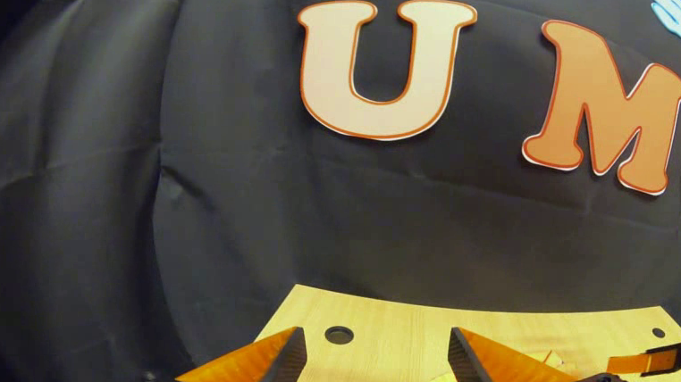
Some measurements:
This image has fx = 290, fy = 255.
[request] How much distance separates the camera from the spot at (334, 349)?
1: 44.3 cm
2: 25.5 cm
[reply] 1
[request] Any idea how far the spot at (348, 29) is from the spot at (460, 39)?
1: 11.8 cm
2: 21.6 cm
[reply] 2
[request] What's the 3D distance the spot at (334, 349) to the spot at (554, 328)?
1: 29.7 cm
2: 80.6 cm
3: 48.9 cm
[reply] 3
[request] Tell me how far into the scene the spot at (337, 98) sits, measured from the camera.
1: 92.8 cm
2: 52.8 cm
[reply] 2
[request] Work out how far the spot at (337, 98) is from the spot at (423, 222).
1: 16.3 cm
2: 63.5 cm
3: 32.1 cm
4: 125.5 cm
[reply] 3
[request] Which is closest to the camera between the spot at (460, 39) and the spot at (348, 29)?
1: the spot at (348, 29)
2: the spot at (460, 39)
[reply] 2
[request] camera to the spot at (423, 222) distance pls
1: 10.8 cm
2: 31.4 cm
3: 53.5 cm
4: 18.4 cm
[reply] 3
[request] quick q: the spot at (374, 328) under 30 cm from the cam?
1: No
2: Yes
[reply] 1
